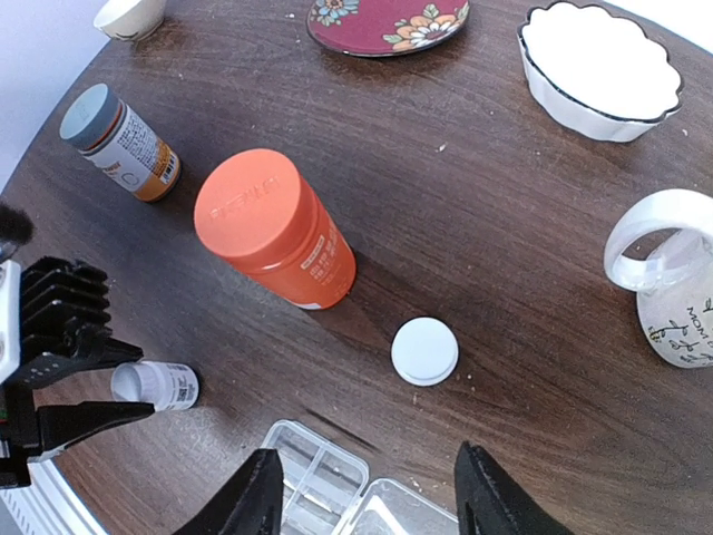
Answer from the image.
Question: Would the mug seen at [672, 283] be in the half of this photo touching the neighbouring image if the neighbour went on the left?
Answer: no

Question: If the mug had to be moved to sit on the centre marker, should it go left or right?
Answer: left

